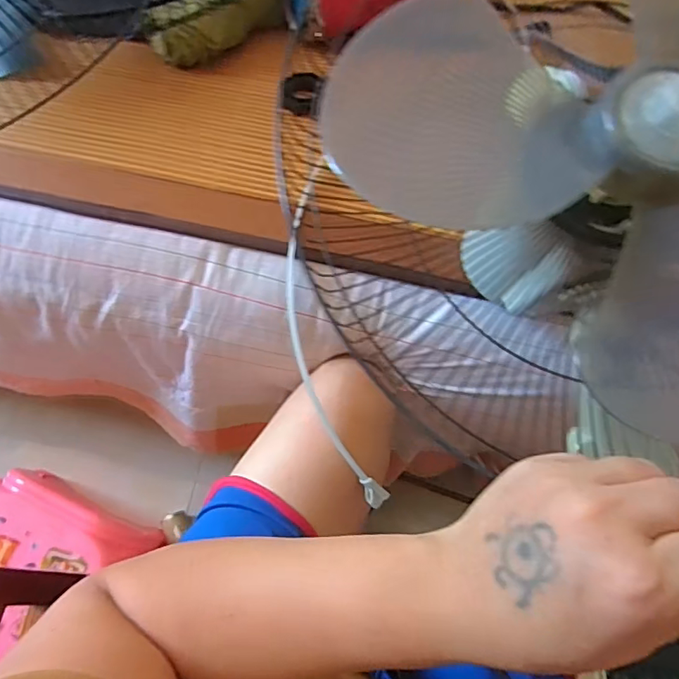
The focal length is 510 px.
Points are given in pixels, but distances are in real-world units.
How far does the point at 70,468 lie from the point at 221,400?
23.05 inches

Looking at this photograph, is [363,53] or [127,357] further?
[127,357]

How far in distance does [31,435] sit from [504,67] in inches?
39.85

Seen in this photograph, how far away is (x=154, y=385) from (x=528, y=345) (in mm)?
435

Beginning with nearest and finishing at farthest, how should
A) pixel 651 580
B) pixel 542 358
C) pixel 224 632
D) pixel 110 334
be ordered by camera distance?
pixel 651 580, pixel 224 632, pixel 542 358, pixel 110 334

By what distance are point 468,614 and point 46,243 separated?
1.549 feet

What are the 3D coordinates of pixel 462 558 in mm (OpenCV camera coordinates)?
(52, 94, 222)

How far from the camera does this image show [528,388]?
1.475 ft

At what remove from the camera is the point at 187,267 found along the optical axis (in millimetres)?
480

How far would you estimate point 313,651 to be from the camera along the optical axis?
23.1 centimetres

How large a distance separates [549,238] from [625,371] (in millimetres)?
109

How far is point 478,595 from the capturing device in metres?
0.208

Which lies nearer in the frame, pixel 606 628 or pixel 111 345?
pixel 606 628

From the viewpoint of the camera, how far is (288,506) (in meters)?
0.444

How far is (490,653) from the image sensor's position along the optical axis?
0.204 m

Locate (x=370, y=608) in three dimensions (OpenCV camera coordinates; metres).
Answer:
(0.013, 0.122, 0.231)

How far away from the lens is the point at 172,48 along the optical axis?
1.782ft

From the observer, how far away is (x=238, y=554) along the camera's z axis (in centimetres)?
25.8

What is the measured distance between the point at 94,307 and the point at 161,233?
0.108 metres

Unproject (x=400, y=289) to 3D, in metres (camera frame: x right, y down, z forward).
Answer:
(0.056, -0.047, 0.492)

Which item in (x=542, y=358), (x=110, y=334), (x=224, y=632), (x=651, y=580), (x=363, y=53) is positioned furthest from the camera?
(x=110, y=334)

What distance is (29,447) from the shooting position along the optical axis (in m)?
0.960

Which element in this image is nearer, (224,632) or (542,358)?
(224,632)
